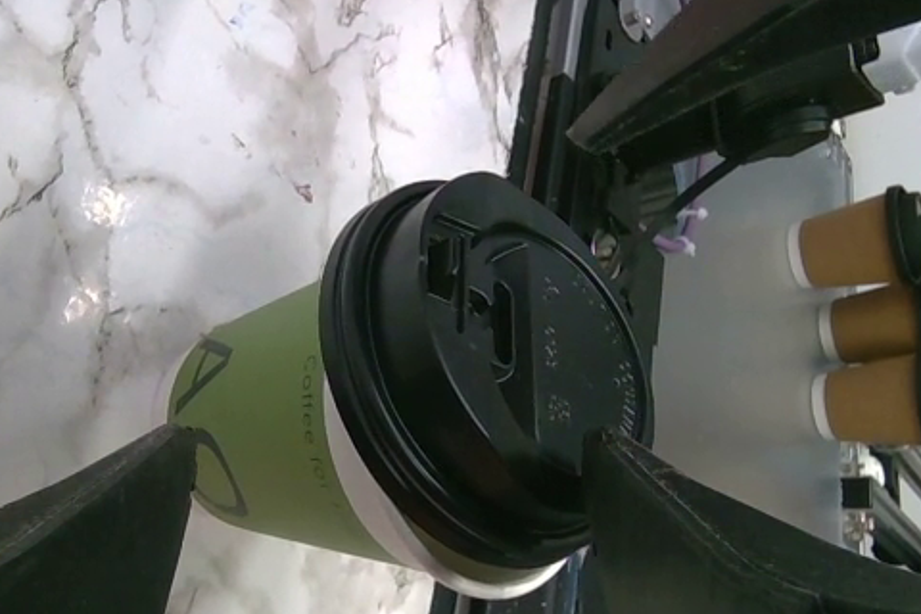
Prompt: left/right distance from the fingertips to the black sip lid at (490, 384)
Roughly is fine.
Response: right 20 mm

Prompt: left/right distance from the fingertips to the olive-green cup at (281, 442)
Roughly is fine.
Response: left 24 mm

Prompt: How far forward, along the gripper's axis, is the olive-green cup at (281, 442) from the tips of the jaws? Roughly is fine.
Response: approximately 11 mm

